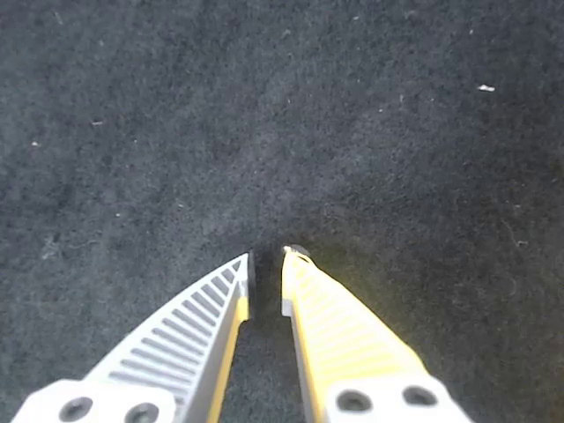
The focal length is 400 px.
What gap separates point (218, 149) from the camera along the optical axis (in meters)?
0.125

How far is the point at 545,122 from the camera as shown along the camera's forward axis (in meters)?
0.123

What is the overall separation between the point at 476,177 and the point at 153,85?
0.103m

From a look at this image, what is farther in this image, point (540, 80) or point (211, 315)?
point (540, 80)

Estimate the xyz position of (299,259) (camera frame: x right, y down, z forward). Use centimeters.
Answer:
(0.8, 1.6, 11.9)

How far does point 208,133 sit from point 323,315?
0.212 ft

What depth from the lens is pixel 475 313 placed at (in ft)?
0.426

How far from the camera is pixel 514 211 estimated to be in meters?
0.126

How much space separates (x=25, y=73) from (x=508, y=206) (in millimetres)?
155

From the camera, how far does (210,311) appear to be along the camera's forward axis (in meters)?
0.098

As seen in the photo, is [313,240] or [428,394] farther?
[313,240]

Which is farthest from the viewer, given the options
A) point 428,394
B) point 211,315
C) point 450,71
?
point 450,71

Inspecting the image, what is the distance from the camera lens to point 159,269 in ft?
0.423

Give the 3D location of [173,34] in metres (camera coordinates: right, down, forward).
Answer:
(-0.030, -0.052, 0.121)

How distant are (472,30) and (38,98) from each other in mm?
133

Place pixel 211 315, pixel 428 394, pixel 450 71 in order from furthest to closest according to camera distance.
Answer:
pixel 450 71, pixel 211 315, pixel 428 394

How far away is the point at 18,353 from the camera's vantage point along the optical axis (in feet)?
0.437

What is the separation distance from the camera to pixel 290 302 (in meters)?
0.113

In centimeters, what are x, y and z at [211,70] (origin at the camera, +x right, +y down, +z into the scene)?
(-1.8, -4.1, 12.2)

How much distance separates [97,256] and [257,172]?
5.8cm

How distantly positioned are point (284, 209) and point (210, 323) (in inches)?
1.80

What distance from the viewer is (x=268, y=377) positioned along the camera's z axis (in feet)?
0.438

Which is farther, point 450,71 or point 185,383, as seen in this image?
point 450,71
